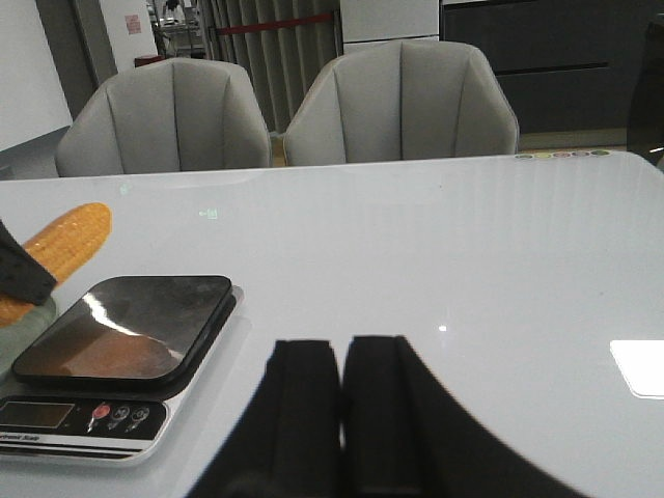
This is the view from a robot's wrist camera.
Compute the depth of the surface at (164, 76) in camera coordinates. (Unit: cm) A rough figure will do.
About 119 cm.
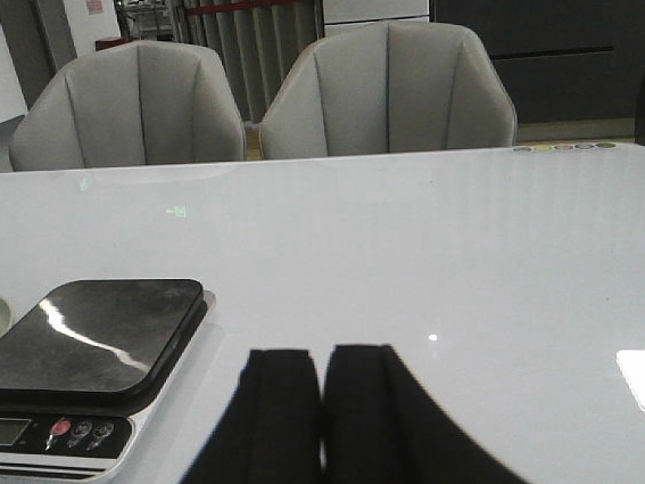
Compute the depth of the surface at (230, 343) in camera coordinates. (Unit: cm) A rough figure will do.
About 45 cm.
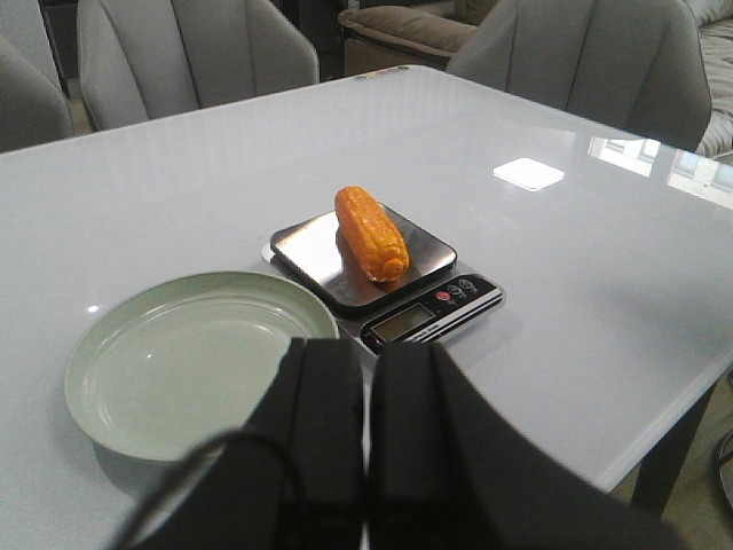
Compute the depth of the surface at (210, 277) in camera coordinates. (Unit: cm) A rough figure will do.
About 50 cm.
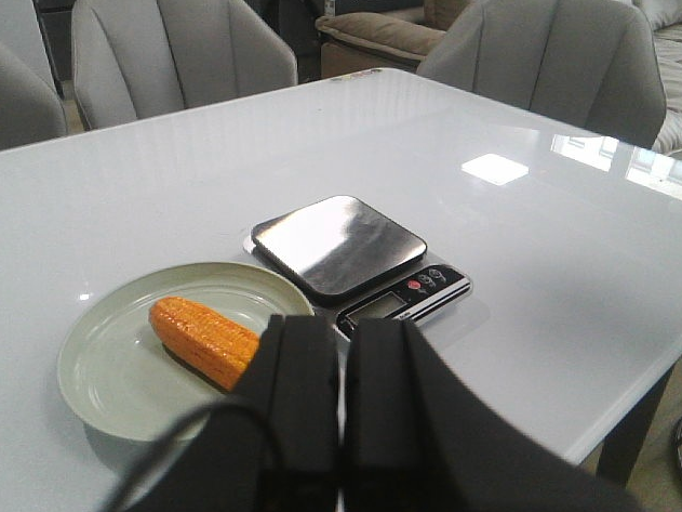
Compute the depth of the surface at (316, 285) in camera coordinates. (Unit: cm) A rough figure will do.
About 47 cm.
